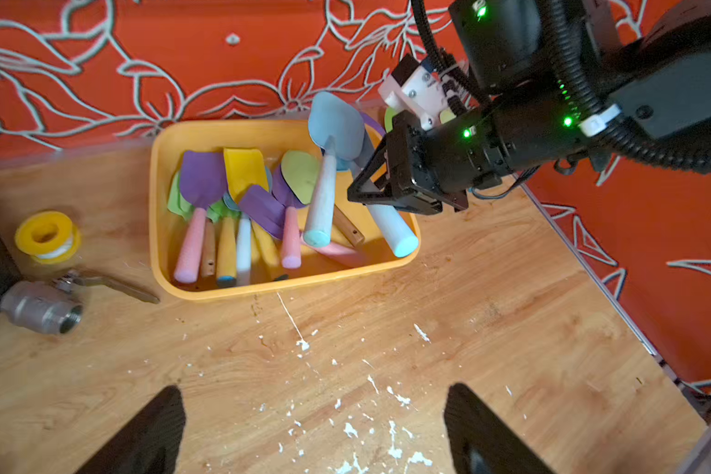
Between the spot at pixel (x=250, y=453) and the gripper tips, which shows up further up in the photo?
the gripper tips

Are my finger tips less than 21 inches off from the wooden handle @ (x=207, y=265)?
yes

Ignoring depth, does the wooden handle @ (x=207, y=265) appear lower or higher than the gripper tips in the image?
higher

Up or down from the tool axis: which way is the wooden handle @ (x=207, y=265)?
down

